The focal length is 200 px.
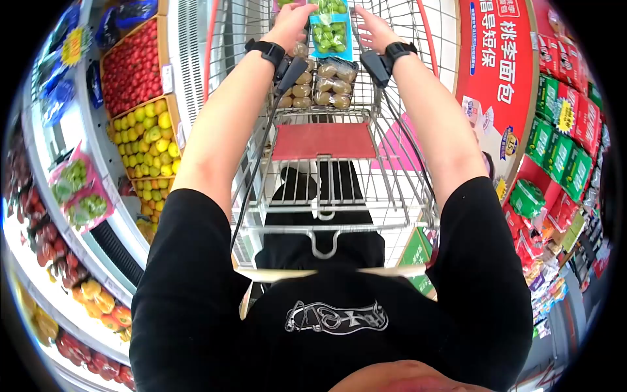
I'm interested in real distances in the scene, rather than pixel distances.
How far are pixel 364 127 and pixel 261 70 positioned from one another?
16.73 inches

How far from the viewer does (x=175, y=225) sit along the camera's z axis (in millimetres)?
153

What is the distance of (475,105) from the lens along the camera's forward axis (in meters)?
0.774

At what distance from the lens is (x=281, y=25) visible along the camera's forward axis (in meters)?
0.224

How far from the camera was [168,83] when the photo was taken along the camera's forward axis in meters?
0.427

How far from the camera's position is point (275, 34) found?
226mm

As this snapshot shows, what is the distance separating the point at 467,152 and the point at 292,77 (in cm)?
27.4

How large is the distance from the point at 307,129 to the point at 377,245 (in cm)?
39.3

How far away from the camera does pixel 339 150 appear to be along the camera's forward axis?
49.4cm

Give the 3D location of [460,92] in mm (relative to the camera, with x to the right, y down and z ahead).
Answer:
(965, -672, 885)

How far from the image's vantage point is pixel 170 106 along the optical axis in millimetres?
482

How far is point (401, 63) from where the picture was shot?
0.241 metres

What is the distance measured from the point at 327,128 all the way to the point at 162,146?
0.576 metres

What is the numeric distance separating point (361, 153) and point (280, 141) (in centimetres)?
22.0

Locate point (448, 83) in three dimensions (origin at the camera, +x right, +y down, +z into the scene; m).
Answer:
(0.918, -0.756, 0.936)

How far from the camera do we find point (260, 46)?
0.751 ft

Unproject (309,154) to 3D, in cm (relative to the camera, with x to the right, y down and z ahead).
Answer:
(-0.2, -10.6, 49.4)
